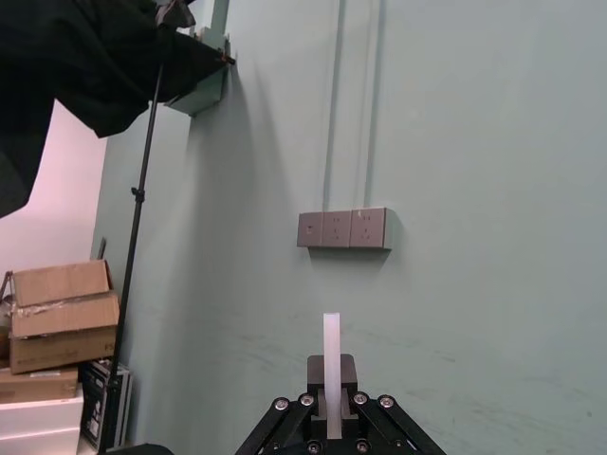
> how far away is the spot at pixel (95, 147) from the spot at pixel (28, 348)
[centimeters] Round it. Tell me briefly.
Somewhere around 135 cm.
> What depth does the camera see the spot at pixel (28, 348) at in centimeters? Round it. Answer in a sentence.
The spot at pixel (28, 348) sits about 152 cm away.
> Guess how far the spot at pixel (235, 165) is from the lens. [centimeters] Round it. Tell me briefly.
Depth: 128 cm.
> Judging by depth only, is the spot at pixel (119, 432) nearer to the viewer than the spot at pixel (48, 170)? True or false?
True.
